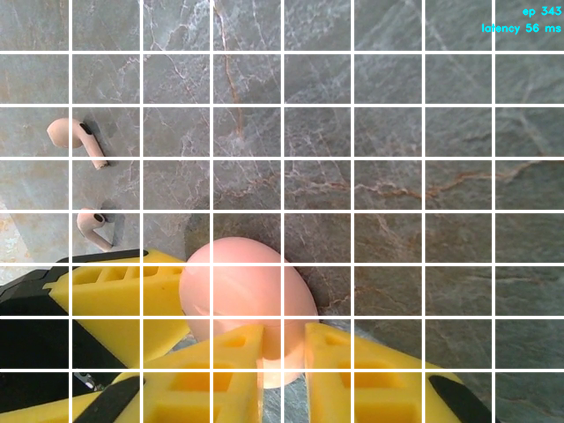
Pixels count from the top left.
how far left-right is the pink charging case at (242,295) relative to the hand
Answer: 1.2 cm to the left
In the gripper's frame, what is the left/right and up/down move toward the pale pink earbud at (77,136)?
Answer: 10.4 cm to the left and 3.1 cm up
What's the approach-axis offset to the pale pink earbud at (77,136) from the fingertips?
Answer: 10.0 cm
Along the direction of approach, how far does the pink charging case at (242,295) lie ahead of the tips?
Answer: 0.6 cm
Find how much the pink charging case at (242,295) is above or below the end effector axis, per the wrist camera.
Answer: 0.9 cm up
